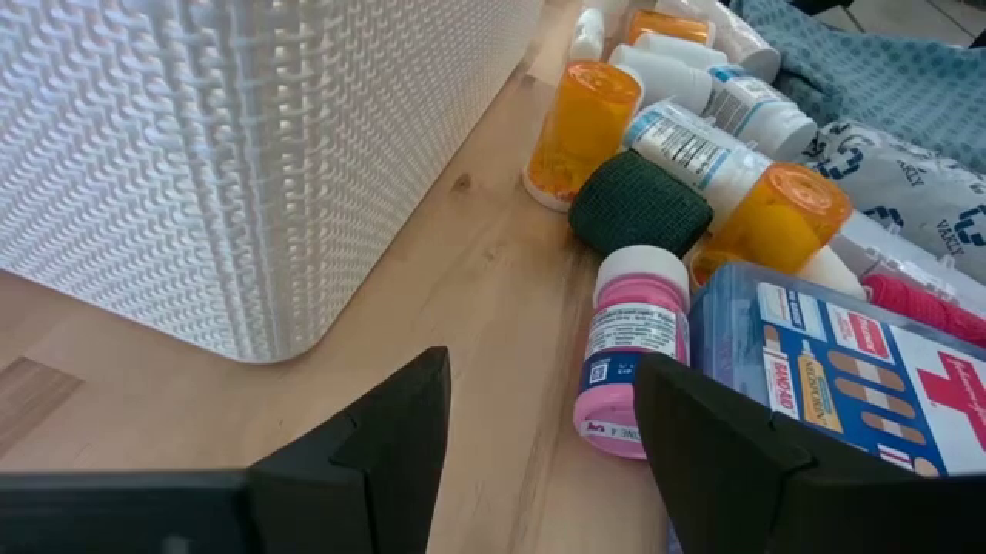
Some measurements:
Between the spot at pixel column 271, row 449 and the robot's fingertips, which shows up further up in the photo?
the robot's fingertips
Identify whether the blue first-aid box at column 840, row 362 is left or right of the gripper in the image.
right
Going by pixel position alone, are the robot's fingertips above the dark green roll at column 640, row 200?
no
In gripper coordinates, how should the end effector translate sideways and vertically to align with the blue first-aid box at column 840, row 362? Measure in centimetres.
11.3 centimeters right, 3.3 centimeters down
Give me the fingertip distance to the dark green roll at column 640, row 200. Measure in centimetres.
about 14.5 centimeters
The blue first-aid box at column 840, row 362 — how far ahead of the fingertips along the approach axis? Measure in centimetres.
about 6.2 centimeters
